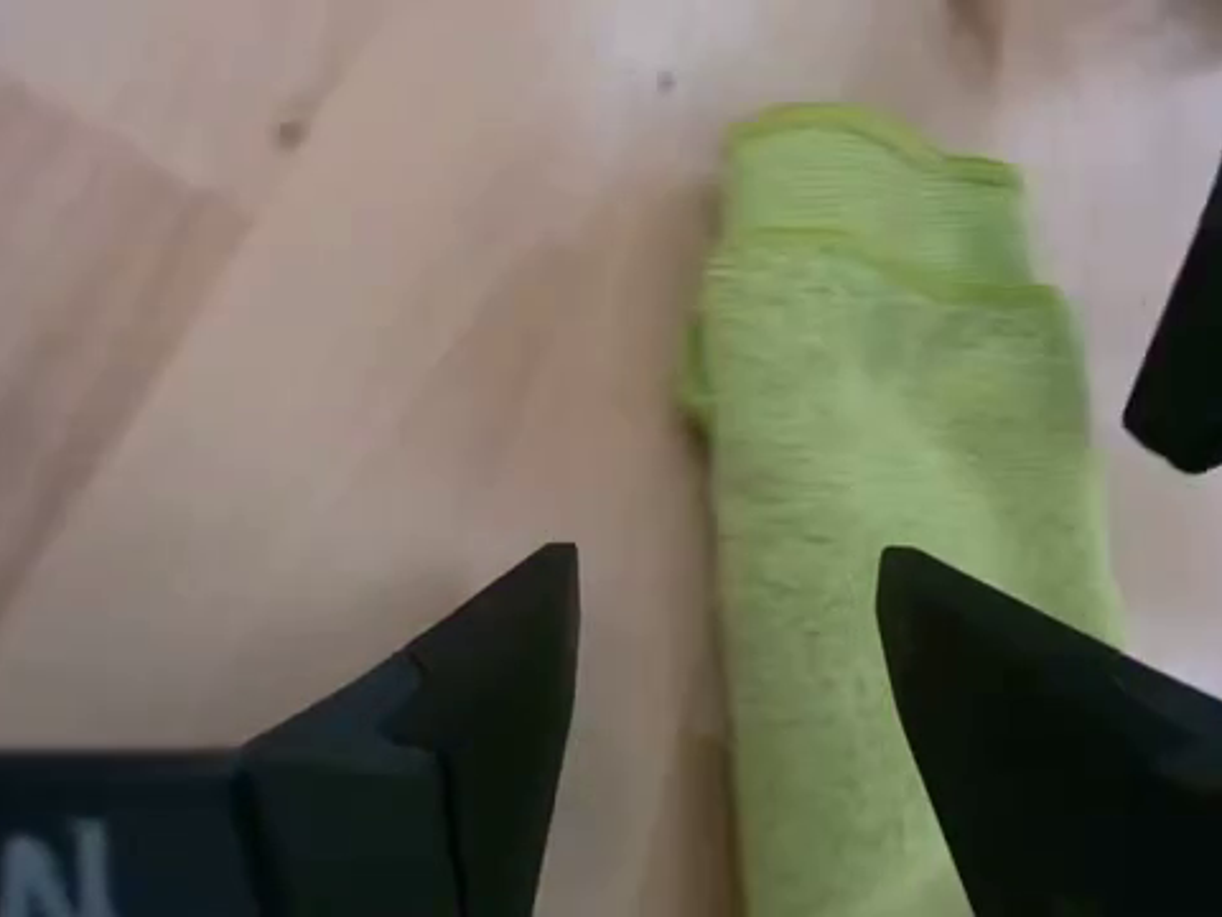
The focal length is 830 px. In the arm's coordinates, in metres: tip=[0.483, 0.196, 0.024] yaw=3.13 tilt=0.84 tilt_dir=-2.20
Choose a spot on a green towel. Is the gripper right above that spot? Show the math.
Green towel: pixel (882, 385)
Going straight down, the gripper lands at: (599, 622)
Error right in the picture: about 0.048 m
Error up in the picture: about 0.045 m
Picture right, in the arm's axes = (cos(yaw), sin(yaw)) = (cos(3.13), sin(3.13)) = (-1.000, 0.012)
Picture up, in the arm's axes = (-sin(yaw), cos(yaw)) = (-0.012, -1.000)
Move = error right * picture right + error up * picture up = 0.048 * (-1.000, 0.012) + 0.045 * (-0.012, -1.000) = (-0.049, -0.044) m
Goal = tip + move = (0.483, 0.196) + (-0.049, -0.044) = (0.434, 0.152) m
Distance to move = sqrt((-0.049)^2 + (-0.044)^2) = 0.066 m
Lined up (within 0.02 m)? 0.066 >= 0.02, so no
